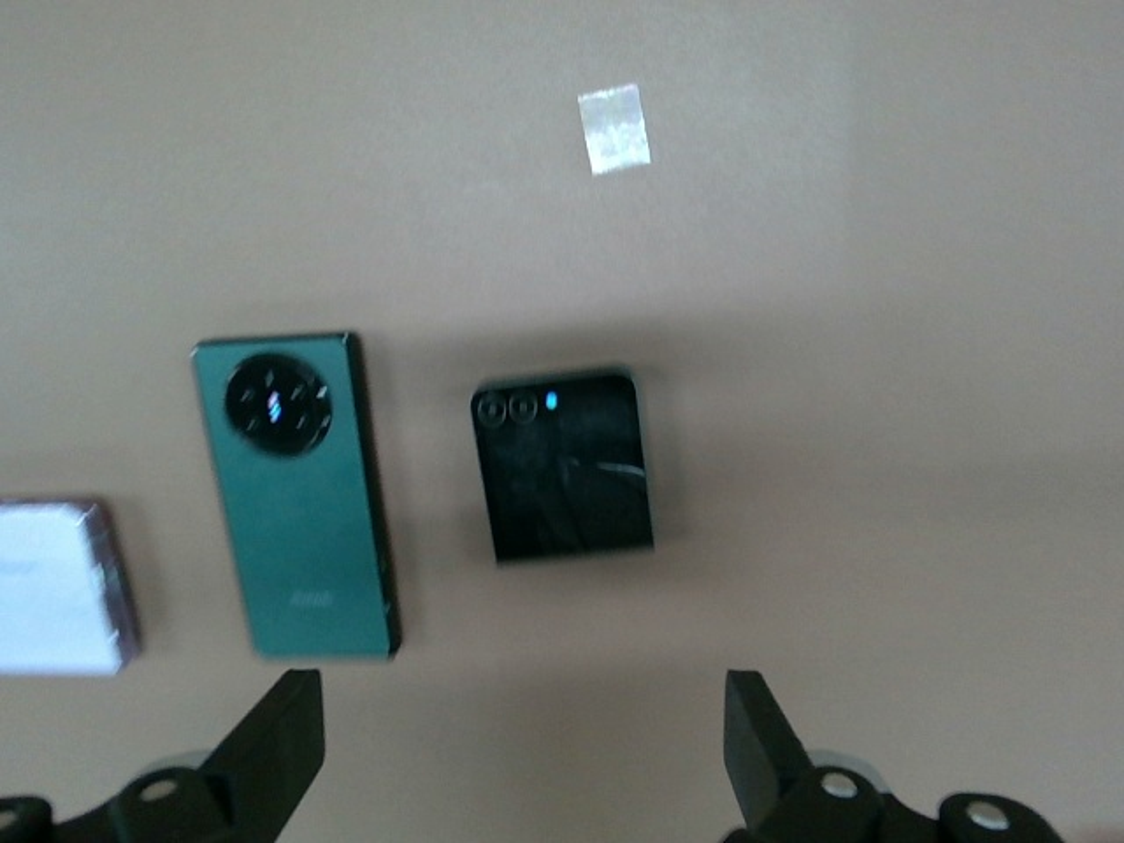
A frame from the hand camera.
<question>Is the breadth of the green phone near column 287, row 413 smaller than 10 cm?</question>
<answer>Yes</answer>
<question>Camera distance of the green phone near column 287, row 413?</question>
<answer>About 29.3 cm</answer>
